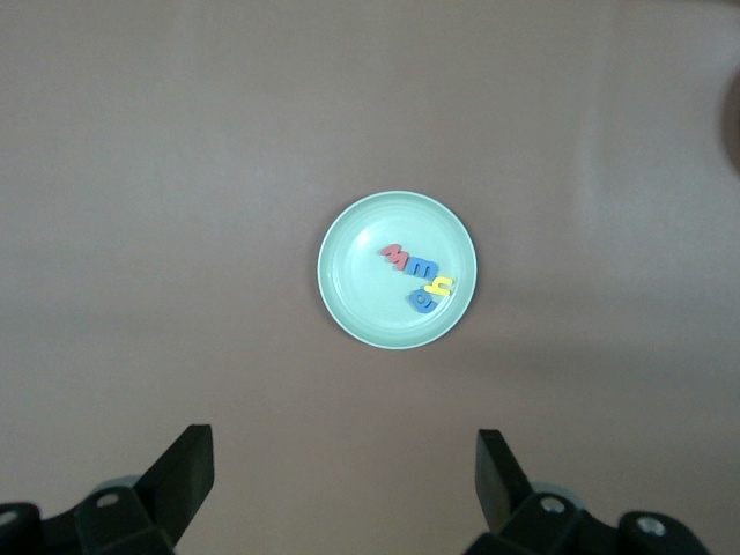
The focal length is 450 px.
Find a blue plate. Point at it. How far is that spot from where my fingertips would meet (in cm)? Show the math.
Where the fingertips would meet: at (345, 451), depth ≈ 16.4 cm
Blue plate: at (376, 297), depth ≈ 59.0 cm
Ahead = object depth − fingertip depth = 59.0 − 16.4 = 42.6 cm
Right of the fingertips ≈ 1.4 cm
Down from the fingertips ≈ -4.2 cm
Straight-line distance = √(ahead² + right² + down²) = √(42.6² + 1.4² + (-4.2)²) = 42.8 cm
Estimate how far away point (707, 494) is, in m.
0.607
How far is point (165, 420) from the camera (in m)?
0.621
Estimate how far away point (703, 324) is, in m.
0.584
